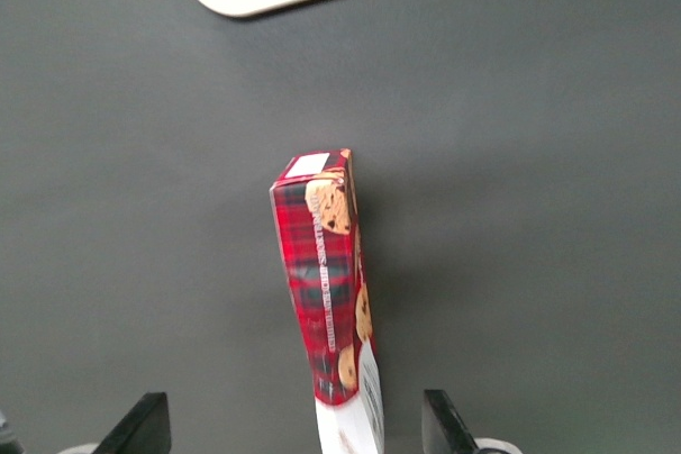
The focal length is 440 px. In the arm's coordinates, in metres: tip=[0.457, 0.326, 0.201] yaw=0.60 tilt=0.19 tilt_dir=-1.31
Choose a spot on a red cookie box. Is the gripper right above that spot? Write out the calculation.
Red cookie box: at (312, 193)
Where the gripper would land: (309, 303)
Offset right in the image ≈ 0.003 m
Offset up in the image ≈ 0.060 m
Image right, in the arm's axes = (cos(yaw), sin(yaw)) = (cos(0.60), sin(0.60)) = (0.825, 0.565)
Image up, in the arm's axes = (-sin(yaw), cos(yaw)) = (-0.565, 0.825)
Move = offset right * image right + offset up * image up = 0.003 * (0.825, 0.565) + 0.060 * (-0.565, 0.825) = (-0.031, 0.051) m
New position = tip + move = (0.457, 0.326) + (-0.031, 0.051) = (0.426, 0.377) m
Distance to move = sqrt((-0.031)^2 + 0.051^2) = 0.060 m
Lined up (within 0.02 m)? 0.060 >= 0.02, so no
